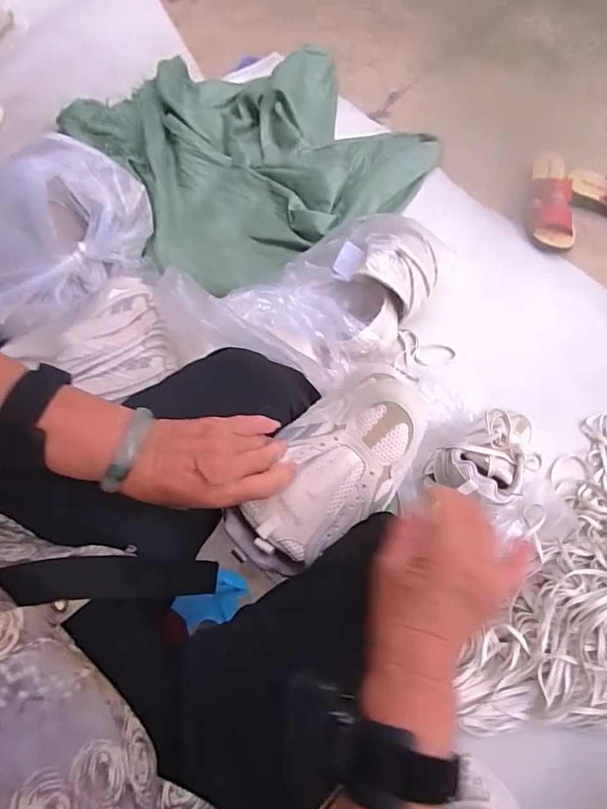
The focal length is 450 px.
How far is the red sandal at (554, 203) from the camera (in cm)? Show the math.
Opposite edges: (551, 153), (550, 251)
Actual size ≈ 19.1 cm
Size in the image = √((551 − 550)² + (251 − 153)²) = 98 px
Distance = focal length × actual size ÷ size in the image = 450 × 19.1 ÷ 98 = 87.7 cm
